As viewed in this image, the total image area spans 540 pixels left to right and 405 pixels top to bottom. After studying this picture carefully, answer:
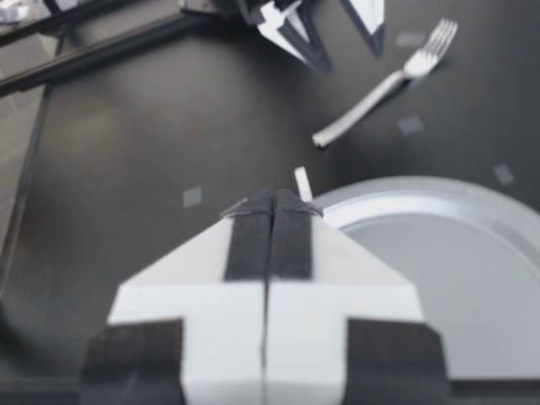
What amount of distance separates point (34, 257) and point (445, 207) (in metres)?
0.40

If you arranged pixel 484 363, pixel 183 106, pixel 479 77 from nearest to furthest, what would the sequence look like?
pixel 484 363
pixel 479 77
pixel 183 106

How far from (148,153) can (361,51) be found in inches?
10.33

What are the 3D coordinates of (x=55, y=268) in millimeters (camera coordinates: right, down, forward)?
(-205, 57, 520)

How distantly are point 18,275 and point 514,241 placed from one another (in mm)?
450

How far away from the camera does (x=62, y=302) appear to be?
488 millimetres

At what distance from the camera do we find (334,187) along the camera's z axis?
47.7 centimetres

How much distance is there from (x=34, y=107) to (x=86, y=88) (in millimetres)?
81

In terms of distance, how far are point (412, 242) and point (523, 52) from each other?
24.7 cm

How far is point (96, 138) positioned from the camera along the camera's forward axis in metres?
0.65

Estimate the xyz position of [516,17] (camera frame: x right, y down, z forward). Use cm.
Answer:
(25.8, -20.0, 55.5)

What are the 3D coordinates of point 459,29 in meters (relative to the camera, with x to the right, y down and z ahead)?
(0.204, -0.193, 0.572)

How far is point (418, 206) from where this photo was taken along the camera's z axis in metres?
0.43

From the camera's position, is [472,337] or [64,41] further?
[64,41]

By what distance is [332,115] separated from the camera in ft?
1.78

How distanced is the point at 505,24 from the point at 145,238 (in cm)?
42.5

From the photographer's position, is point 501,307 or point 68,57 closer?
point 501,307

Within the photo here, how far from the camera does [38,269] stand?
20.75 inches

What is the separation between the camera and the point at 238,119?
1.922 ft

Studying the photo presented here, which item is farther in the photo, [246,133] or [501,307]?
[246,133]

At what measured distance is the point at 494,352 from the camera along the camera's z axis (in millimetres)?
340

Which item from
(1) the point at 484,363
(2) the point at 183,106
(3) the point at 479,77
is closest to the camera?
(1) the point at 484,363

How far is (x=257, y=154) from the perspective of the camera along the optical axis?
1.761 feet
